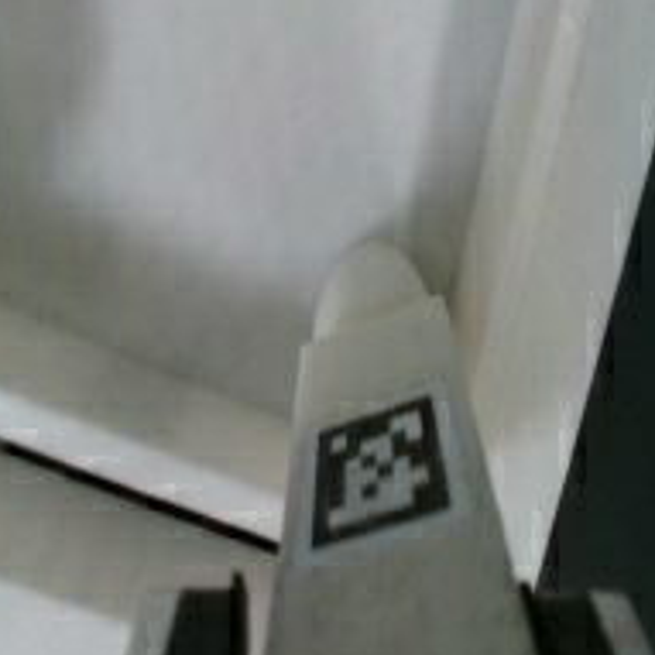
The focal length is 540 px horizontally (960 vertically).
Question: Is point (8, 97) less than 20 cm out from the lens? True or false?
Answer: true

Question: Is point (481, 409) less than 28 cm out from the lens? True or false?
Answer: true

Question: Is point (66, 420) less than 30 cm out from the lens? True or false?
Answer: true

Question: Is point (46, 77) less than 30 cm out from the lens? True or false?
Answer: true

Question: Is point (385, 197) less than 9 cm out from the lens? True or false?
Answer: false

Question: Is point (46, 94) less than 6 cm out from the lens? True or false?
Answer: false

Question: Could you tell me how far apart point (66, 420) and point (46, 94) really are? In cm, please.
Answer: 4.5 cm

